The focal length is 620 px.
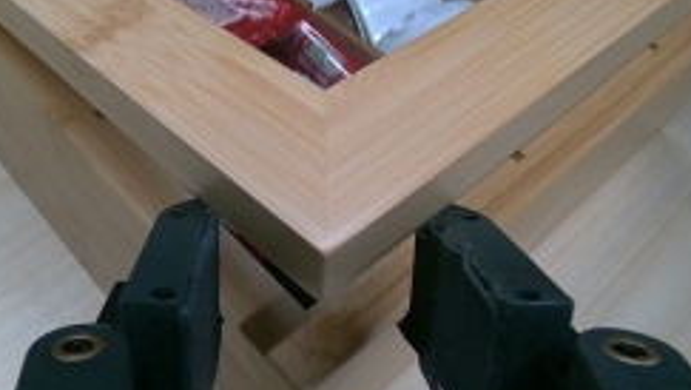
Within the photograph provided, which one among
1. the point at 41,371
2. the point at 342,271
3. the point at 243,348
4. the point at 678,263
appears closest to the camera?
the point at 41,371

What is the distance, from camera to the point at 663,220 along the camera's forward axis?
0.828 feet

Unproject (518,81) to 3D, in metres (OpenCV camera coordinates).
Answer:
(0.027, -0.018, 0.102)

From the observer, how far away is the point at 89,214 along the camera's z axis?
0.508 ft

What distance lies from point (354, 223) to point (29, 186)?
0.504 feet

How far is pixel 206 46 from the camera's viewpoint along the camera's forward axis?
10.0cm

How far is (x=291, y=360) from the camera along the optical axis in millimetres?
110

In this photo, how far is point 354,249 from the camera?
0.083 m

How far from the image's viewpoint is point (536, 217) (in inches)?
6.94

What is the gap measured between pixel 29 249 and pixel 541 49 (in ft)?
0.552

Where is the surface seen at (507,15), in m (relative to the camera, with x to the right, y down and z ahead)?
(0.029, -0.032, 0.117)

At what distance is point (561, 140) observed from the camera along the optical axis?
0.525ft

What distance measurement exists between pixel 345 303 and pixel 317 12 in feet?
0.305

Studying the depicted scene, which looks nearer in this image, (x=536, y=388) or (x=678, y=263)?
(x=536, y=388)

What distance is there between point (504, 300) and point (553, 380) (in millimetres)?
12

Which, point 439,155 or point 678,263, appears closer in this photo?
point 439,155

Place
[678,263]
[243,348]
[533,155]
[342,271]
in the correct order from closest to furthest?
[342,271] < [243,348] < [533,155] < [678,263]

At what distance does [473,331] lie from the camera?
80mm

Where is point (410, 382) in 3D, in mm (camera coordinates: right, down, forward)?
(19, 58, 191)

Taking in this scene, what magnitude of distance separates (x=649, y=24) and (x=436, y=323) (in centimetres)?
7.8

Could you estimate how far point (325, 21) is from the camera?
0.170 m

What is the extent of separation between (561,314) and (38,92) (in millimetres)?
117
